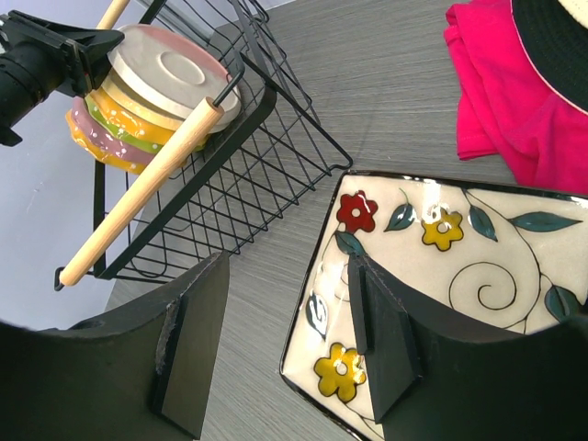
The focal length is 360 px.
Q1. What's the camera's distance to the surface at 22,208? (Unit: cm) Round it. Digits only.
A1. 65

Q2. What's the camera's distance to the surface at 282,33? (Unit: cm) Round it. Digits only.
A2. 59

Q3. What's the camera's distance to the surface at 270,202? (Unit: cm) Round it. Digits only.
A3. 48

